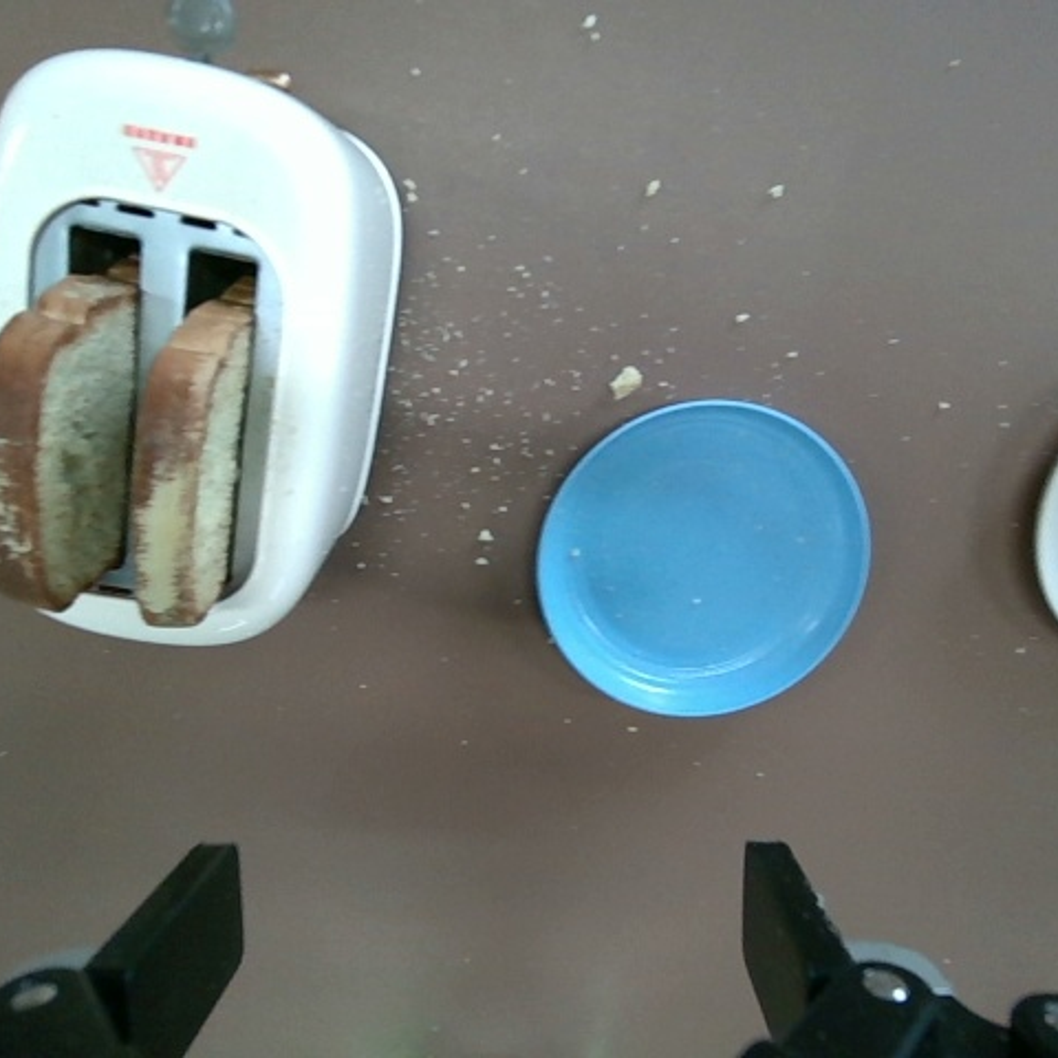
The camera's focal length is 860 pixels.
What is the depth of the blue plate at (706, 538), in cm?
51.4
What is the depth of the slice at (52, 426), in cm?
28.2
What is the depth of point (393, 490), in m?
0.501
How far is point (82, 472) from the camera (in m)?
0.292
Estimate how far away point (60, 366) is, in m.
0.262
